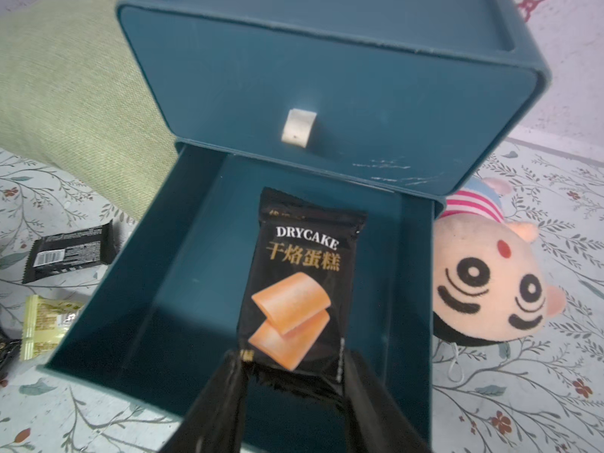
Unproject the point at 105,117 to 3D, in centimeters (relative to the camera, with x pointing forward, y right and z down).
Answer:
(23.8, -19.1, -9.9)

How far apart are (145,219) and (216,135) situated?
6.9 cm

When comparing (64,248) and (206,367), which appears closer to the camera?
(206,367)

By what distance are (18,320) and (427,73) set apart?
403 millimetres

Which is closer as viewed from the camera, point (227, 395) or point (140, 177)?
point (227, 395)

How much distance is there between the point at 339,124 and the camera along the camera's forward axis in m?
0.133

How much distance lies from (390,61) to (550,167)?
1.478ft

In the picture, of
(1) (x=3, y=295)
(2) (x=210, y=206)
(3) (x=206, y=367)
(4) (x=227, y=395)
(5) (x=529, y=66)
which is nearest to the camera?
(4) (x=227, y=395)

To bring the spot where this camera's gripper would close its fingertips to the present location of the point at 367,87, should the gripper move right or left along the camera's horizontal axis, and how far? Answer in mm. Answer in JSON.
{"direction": "right", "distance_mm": 32}

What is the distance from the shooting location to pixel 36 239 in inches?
11.69

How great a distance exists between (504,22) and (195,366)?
247 millimetres

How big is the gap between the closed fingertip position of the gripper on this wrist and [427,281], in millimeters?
97

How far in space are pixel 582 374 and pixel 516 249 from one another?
0.157 m

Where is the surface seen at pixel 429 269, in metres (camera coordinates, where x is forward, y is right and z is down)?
(0.153, 0.075, 0.024)

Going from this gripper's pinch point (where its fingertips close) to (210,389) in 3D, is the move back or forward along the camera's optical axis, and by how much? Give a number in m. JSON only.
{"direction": "back", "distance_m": 0.023}

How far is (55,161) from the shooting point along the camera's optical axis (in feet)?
0.847

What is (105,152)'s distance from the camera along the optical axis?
0.772 ft

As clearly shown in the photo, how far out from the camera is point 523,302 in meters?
0.199

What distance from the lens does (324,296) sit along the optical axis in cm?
9.3

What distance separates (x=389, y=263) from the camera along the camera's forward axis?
21.1 centimetres

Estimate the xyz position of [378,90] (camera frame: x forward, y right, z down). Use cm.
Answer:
(11.5, 3.5, -5.7)

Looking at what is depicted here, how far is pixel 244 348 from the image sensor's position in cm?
8.5

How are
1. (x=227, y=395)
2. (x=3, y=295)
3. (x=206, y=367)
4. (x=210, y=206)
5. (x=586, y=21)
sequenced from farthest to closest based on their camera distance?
(x=586, y=21), (x=3, y=295), (x=210, y=206), (x=206, y=367), (x=227, y=395)

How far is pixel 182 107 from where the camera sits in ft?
0.490

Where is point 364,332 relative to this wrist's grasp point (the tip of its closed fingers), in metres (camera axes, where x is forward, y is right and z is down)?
(0.093, 0.048, 0.023)

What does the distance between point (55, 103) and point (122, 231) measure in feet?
0.458

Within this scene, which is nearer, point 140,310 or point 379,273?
point 140,310
